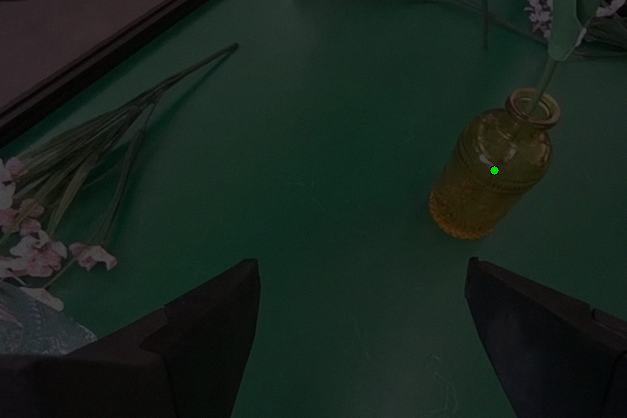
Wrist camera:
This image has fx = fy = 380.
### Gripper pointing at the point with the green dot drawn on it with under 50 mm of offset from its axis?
Nope

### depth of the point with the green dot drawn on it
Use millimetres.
It's 260 mm away.

